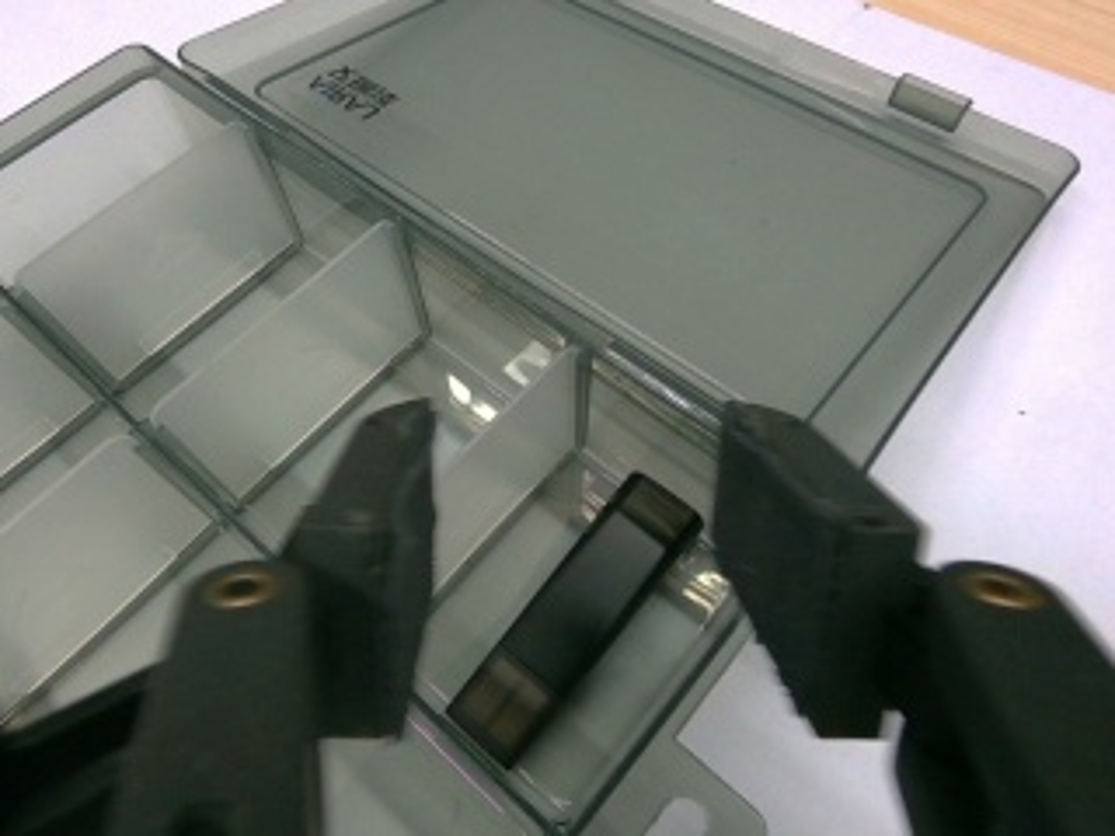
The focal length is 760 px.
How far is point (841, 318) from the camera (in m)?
0.180
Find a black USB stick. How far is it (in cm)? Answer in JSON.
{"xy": [642, 531], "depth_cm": 15.1}
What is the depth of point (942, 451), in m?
0.167
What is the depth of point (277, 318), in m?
0.143
